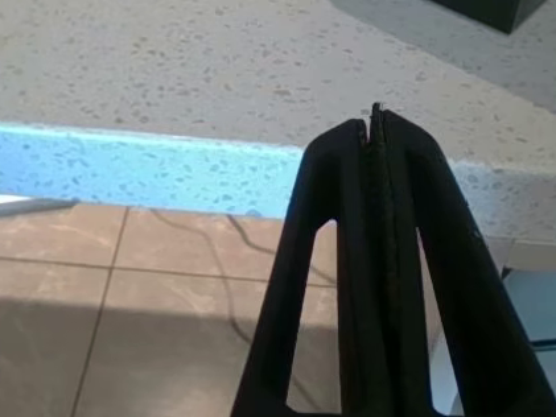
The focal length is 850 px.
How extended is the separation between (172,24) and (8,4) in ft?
0.240

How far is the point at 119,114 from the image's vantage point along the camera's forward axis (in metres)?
0.329

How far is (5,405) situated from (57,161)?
3.035ft

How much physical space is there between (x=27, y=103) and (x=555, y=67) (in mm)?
218

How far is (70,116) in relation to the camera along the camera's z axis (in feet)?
1.071

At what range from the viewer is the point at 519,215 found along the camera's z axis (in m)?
0.333

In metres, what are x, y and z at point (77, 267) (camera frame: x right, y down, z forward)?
(-0.305, 0.090, 1.320)

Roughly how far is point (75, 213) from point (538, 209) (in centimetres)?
114.6

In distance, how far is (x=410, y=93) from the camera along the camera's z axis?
344mm

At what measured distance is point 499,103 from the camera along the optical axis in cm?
34.1

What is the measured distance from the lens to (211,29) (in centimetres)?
36.7

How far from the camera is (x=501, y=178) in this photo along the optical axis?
0.321 m

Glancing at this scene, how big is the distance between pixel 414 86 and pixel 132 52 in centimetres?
11.7

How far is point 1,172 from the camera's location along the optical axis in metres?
0.337

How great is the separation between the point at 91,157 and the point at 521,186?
0.165m

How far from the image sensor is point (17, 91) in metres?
0.336

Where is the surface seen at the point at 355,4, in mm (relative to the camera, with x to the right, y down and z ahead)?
(36, -93, 384)

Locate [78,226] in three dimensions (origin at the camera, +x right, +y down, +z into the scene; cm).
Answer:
(-31.5, 2.8, 137.3)
